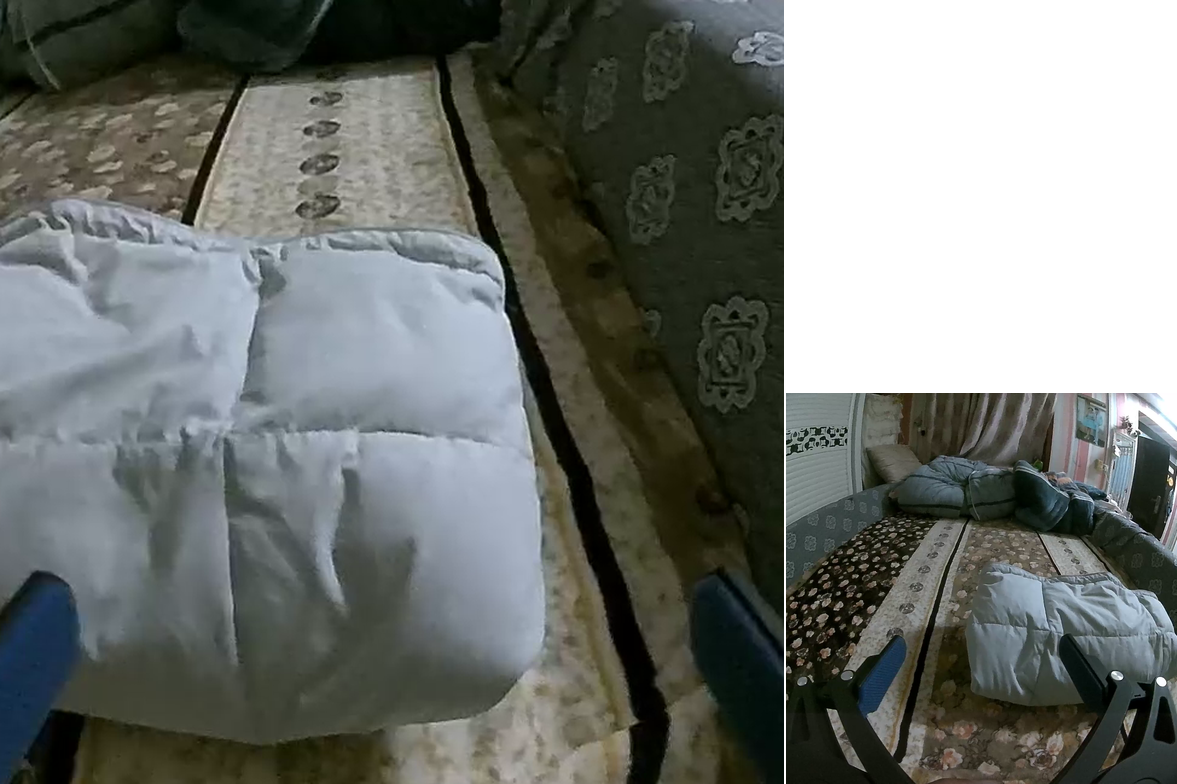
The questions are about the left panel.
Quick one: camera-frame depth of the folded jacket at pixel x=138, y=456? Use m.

0.303 meters

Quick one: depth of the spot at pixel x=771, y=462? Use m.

0.374 meters

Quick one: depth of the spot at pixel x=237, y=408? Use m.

0.320 meters

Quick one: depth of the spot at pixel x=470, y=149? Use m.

0.785 meters

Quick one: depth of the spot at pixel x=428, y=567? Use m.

0.277 meters

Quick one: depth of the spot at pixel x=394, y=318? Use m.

0.356 meters

